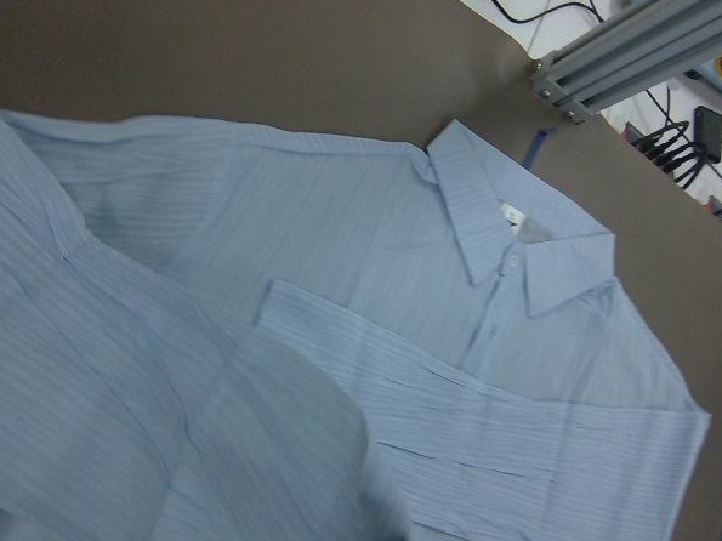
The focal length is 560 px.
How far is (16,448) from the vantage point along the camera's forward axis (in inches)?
9.63

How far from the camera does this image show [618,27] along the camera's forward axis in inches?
17.01

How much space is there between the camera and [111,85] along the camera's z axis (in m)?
0.370

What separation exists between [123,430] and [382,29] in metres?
0.359

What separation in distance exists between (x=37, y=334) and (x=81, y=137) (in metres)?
0.146

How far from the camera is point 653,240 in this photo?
22.52 inches

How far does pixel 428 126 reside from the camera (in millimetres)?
471

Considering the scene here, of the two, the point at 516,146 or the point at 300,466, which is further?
the point at 516,146

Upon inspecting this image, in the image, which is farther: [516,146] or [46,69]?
[516,146]

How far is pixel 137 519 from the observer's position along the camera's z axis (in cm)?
25.7

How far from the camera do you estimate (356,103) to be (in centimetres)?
44.4

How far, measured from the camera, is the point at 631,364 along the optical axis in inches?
21.11

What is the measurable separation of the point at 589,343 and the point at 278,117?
1.115 ft

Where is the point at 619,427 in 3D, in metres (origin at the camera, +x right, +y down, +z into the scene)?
(0.241, 0.147, 0.520)

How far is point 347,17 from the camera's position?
45.1 cm

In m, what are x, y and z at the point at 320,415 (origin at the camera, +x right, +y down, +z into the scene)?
(-0.017, 0.062, 0.242)

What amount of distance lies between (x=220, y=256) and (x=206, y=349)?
12.2 centimetres

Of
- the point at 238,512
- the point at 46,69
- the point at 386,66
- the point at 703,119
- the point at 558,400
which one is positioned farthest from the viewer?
the point at 703,119

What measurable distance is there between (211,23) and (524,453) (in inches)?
16.30

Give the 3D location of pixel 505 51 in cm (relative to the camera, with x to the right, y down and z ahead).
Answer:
(13.1, -19.9, 51.4)

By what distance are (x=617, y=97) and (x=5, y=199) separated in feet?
1.503

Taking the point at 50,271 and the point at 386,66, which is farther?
the point at 386,66

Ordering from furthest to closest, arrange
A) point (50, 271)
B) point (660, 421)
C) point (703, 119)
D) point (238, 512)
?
point (703, 119) → point (660, 421) → point (50, 271) → point (238, 512)
